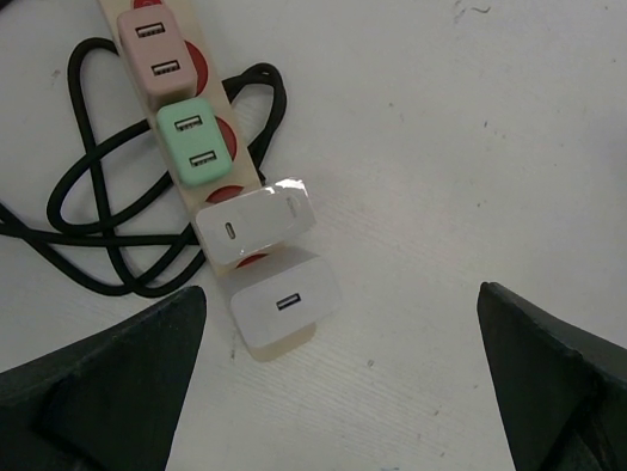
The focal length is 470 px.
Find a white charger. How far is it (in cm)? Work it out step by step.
Location: (237, 227)
Opposite edges: (201, 241), (309, 203)
Span in the image = √((309 − 201)² + (241 − 203)²) = 114 px
Physical span ≈ 5.4 cm
Distance from the camera = focal length × physical span ÷ span in the image = 470 × 5.4 ÷ 114 = 22.3 cm
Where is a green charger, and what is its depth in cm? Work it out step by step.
Location: (189, 129)
Opposite edges: (179, 102), (209, 180)
Span in the image = √((209 − 179)² + (180 − 102)²) = 84 px
Physical span ≈ 4.0 cm
Distance from the camera = focal length × physical span ÷ span in the image = 470 × 4.0 ÷ 84 = 22.4 cm
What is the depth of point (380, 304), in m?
0.34
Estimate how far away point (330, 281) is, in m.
0.24
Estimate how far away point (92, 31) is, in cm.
29.8
